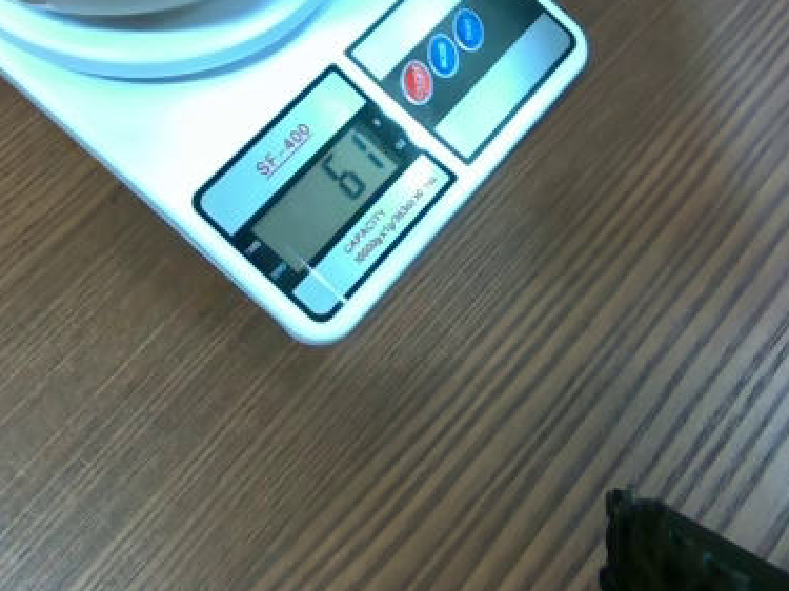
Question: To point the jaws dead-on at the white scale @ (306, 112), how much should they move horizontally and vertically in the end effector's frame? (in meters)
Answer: right: 0.002 m and up: 0.026 m

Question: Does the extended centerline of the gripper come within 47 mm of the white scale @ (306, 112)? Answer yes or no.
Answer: yes

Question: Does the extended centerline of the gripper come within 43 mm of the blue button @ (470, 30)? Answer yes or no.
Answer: no

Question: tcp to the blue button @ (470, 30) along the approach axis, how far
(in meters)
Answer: 0.178 m

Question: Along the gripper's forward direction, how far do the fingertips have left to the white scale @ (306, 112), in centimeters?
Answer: 14.9 cm

